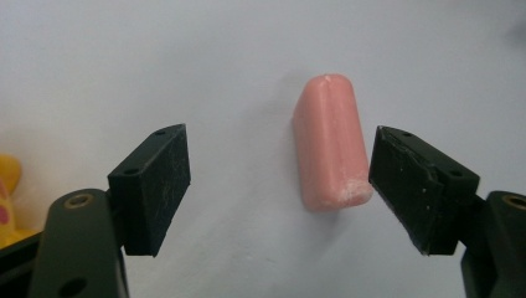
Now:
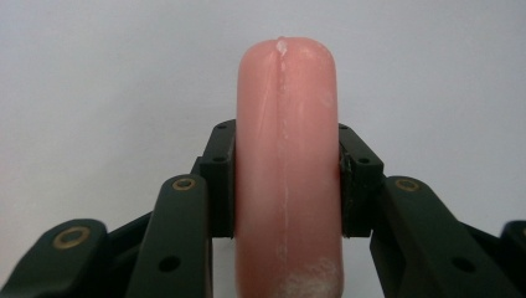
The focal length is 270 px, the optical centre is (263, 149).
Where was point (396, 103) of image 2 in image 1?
[389, 106]
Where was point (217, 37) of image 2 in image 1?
[250, 58]
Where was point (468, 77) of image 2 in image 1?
[445, 86]
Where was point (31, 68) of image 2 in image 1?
[114, 82]
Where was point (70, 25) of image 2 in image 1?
[141, 51]
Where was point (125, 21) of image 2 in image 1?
[181, 47]
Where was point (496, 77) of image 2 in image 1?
[468, 86]
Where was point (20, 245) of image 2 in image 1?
hidden
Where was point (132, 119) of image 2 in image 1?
[187, 118]
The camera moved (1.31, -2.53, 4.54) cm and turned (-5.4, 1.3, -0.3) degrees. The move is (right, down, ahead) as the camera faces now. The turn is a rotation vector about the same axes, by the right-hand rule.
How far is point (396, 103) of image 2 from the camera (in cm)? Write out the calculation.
Same point in image 1: (389, 106)
Lens distortion: small
Corrected for the turn = (389, 106) rotated by (5.4, -1.3, 0.3) degrees = (384, 81)
Parallax in y = 81 - 103 = -22 px
Pixels from centre = 81 - 149 = -68 px
Depth = (focal length × move down - pixels from centre × move ahead) / parallax = (270 × (-2.53) - (-68) × 4.54) / (-22) = (-683.1 - (-308.72)) / (-22) = -374.38 / (-22) = 17.0 cm
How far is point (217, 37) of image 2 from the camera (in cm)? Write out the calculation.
Same point in image 1: (250, 58)
Lens distortion: small
Corrected for the turn = (250, 58) rotated by (5.4, -1.3, 0.3) degrees = (244, 28)
Parallax in x = 244 - 217 = 27 px
Pixels from centre = 244 - 263 = -19 px
Depth = (focal length × move right - pixels from centre × move ahead) / parallax = (270 × 1.31 - (-19) × 4.54) / 27 = (353.7 - (-86.26)) / 27 = 439.96 / 27 = 16.3 cm
